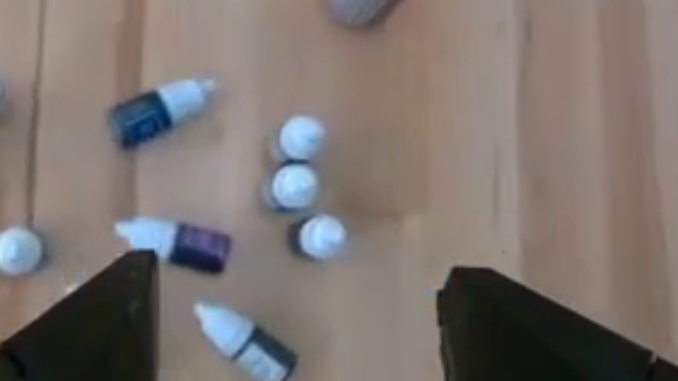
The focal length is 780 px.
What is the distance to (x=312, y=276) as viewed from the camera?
35.0cm

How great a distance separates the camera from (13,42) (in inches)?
12.74

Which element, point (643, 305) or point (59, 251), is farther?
point (643, 305)

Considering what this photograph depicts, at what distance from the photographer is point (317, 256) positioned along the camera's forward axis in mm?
318

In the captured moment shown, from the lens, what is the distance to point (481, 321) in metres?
0.095

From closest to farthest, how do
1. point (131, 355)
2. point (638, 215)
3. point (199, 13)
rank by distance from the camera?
1. point (131, 355)
2. point (199, 13)
3. point (638, 215)

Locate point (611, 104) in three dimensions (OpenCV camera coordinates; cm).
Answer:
(13.1, -4.2, 39.9)

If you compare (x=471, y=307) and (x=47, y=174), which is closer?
(x=471, y=307)

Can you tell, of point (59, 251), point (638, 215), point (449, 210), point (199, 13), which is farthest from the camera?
point (638, 215)

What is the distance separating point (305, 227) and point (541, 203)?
0.125 meters

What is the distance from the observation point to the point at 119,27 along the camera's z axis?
1.105ft

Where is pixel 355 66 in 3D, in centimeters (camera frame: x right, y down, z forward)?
(0.7, -5.8, 36.5)

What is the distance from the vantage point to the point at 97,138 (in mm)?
330

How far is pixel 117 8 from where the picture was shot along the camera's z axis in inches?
13.28

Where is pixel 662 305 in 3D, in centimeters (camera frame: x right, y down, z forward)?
(15.2, 5.4, 39.5)

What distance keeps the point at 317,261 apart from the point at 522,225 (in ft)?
0.328

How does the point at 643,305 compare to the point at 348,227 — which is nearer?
the point at 348,227

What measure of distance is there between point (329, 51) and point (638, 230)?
17.2cm

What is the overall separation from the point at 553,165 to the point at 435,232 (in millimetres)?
68

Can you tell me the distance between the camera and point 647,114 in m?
0.403

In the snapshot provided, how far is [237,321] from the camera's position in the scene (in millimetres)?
325

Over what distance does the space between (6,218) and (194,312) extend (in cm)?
9.0

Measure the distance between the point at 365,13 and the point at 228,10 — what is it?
0.063 meters
